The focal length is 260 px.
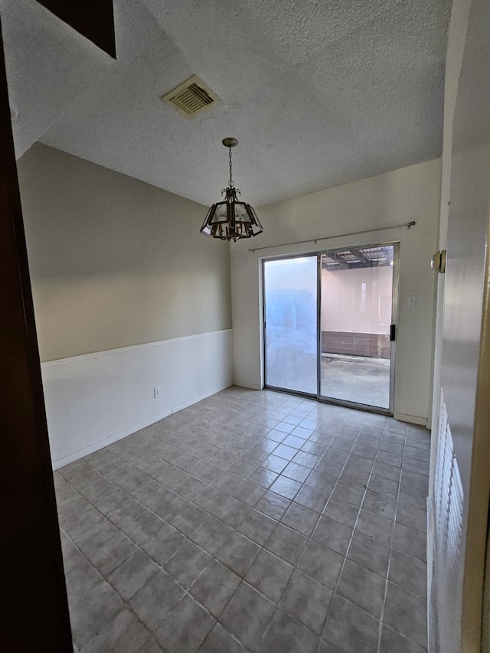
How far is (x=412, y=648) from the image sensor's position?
1.06 metres

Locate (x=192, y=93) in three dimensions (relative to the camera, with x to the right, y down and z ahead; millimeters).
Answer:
(-345, -1536, 1699)

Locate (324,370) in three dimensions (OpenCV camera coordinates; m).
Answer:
(1.30, 0.71, 4.22)

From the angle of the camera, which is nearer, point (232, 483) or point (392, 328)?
point (232, 483)

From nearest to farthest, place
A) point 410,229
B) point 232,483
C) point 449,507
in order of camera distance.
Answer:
point 449,507 → point 232,483 → point 410,229

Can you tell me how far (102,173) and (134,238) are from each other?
0.64m

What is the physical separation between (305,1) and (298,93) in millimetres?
526

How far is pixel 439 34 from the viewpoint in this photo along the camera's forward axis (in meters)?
1.35

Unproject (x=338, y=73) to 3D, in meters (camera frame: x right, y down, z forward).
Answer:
(0.58, -1.56, 1.59)

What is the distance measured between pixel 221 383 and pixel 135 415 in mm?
1524

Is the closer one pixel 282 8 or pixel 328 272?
pixel 282 8

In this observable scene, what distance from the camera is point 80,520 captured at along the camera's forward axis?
1710 millimetres

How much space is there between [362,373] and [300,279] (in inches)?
75.5

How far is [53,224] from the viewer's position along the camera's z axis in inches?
87.0

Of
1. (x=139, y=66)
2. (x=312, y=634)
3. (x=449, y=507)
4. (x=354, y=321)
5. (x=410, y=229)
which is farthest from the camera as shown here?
(x=354, y=321)

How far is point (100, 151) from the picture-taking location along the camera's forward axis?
229 centimetres

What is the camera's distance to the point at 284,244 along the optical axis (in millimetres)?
3590

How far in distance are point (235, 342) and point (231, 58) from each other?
3.33 metres

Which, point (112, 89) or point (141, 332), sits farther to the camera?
point (141, 332)

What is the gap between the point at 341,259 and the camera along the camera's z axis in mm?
3363

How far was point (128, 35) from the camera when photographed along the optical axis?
4.46 feet

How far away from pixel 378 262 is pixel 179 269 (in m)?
2.47

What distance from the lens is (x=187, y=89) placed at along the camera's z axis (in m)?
1.67
